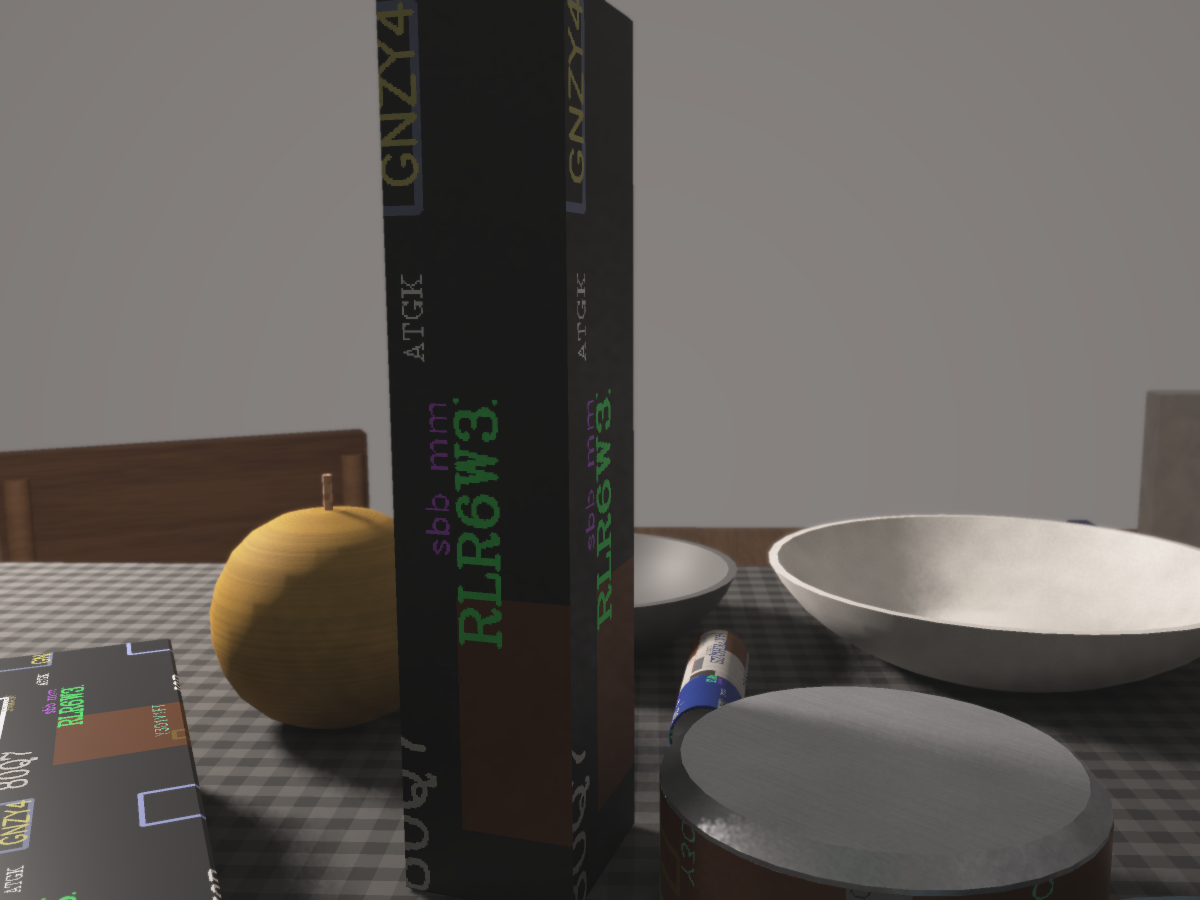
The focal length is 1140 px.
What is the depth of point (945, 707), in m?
0.25
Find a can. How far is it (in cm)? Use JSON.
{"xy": [877, 803], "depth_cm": 20.4}
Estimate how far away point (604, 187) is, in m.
0.23
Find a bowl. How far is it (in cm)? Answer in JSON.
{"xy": [1000, 592], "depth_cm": 43.5}
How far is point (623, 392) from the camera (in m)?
0.25
